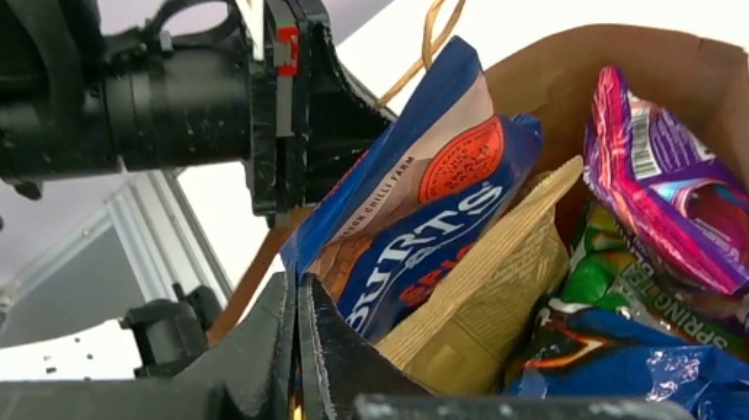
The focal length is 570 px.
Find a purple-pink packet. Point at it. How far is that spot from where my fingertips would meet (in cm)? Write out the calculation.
Where the fingertips would meet: pixel (297, 285), depth ≈ 14.9 cm
Purple-pink packet: pixel (690, 214), depth ≈ 26.7 cm
Forward = object depth - fingertip depth = 26.7 - 14.9 = 11.8 cm
Right of the fingertips ≈ 18.4 cm
Down from the fingertips ≈ -1.9 cm
Distance = √(forward² + right² + down²) = √(11.8² + 18.4² + (-1.9)²) = 21.9 cm
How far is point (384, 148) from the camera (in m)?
0.14
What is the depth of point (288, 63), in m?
0.21
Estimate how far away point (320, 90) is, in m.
0.24
